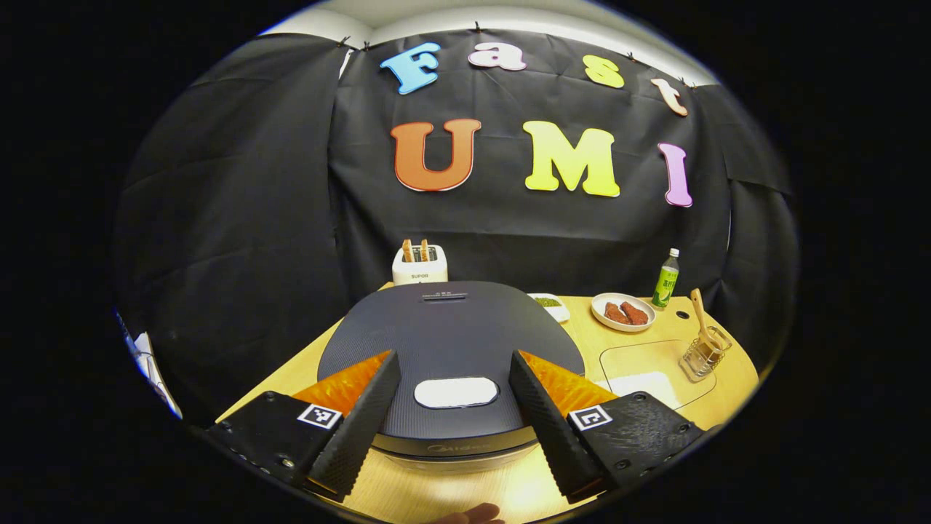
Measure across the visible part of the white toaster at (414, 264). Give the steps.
Actual size ≈ 12.1 cm
Edge pixels: (392, 266), (447, 262)
Size in pixels = √((447 - 392)² + (266 - 262)²) = 55 px
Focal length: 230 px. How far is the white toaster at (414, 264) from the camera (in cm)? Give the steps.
Distance from the camera = focal length × actual size / size in pixels = 230 × 12.1 / 55 = 50.6 cm
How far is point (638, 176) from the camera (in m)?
0.570
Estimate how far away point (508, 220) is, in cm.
68.9
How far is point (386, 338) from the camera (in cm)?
18.1
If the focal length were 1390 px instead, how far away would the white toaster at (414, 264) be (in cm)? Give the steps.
Distance from the camera = focal length × actual size / size in pixels = 1390 × 12.1 / 55 = 305.8 cm
